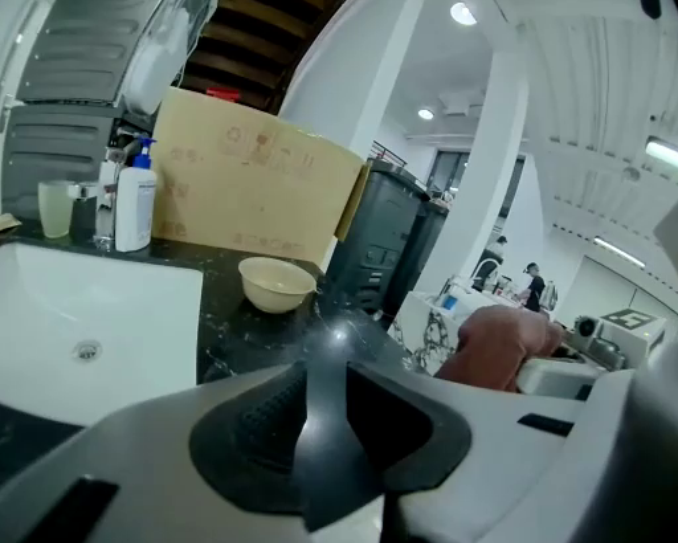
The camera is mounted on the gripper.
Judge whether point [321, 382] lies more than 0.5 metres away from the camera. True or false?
false

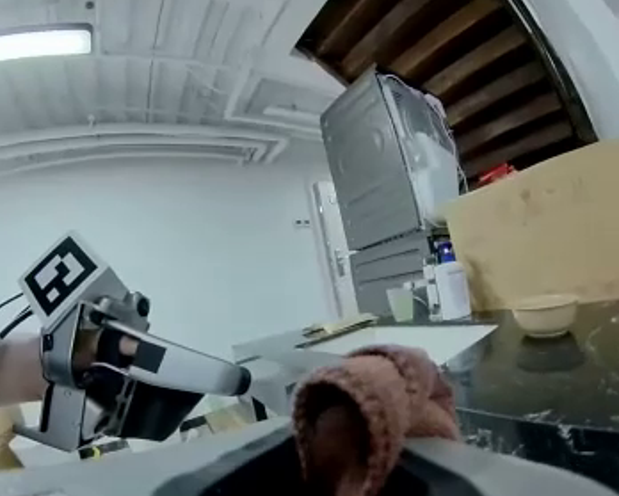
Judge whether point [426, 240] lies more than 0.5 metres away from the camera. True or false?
true

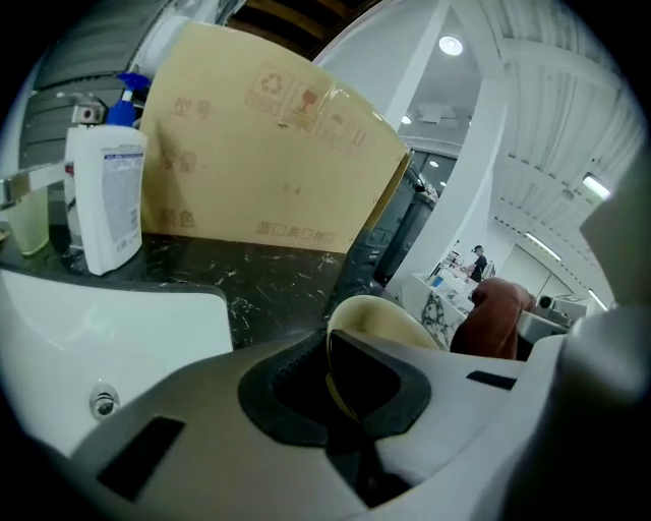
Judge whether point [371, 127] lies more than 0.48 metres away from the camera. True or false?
false

